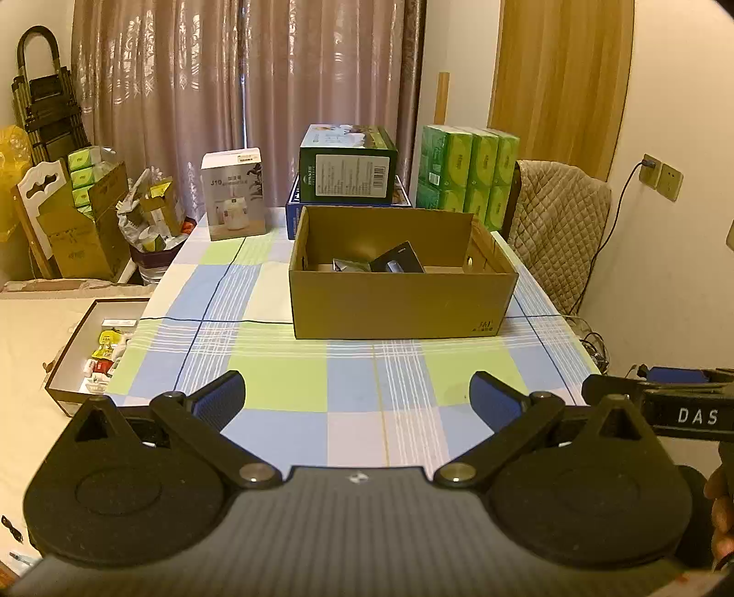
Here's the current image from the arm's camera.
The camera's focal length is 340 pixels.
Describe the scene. A table with a checked pastel cloth stands in a room, with an open cardboard box on it and several packaged boxes behind. Shiny curtains hang at the back, and more boxes and clutter sit to the left. Dark gripper jaws fill the foreground.
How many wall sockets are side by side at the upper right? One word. Two
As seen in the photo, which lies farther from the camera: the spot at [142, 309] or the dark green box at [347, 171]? the spot at [142, 309]
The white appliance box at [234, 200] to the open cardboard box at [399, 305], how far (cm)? 45.0 centimeters
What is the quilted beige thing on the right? It is a chair back with a quilted beige cover.
